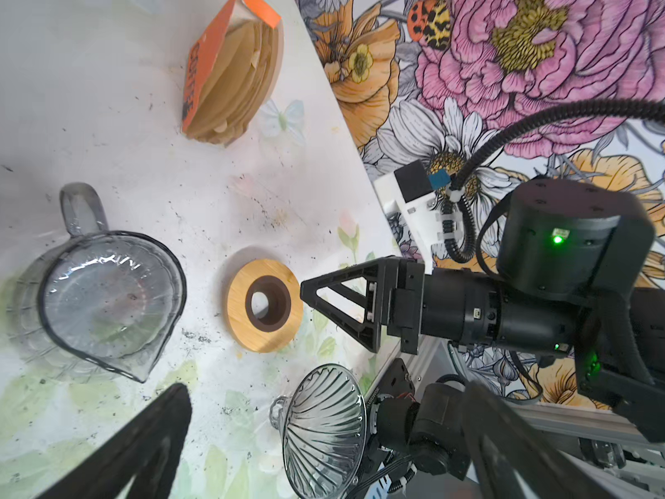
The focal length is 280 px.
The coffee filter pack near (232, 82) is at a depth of 30.6 centimeters.
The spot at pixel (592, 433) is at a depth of 55.0 centimeters.
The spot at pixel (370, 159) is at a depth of 63.9 centimeters.
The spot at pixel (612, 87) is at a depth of 38.6 centimeters.
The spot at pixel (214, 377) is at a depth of 29.5 centimeters.
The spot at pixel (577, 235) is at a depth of 16.3 centimeters.
